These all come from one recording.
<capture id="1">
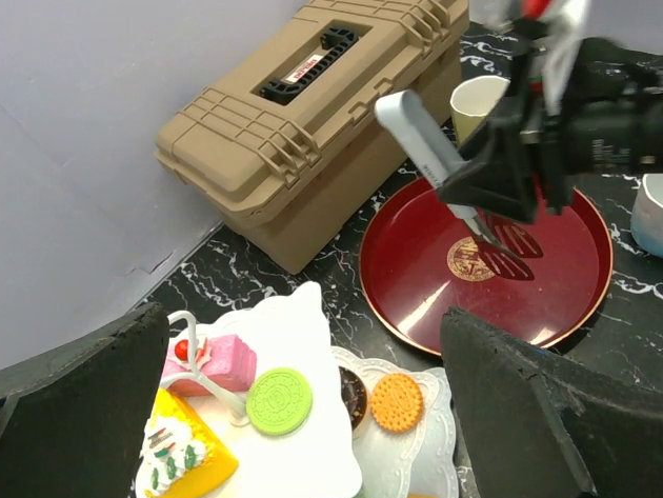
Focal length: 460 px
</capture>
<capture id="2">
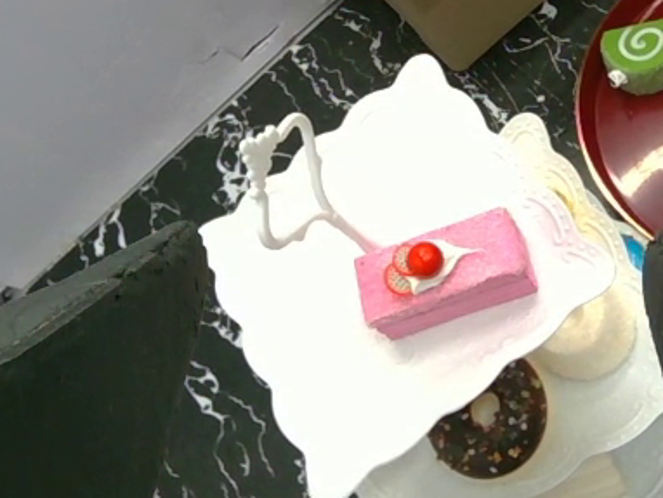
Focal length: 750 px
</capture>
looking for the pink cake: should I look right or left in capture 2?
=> right
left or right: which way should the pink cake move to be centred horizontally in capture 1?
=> right
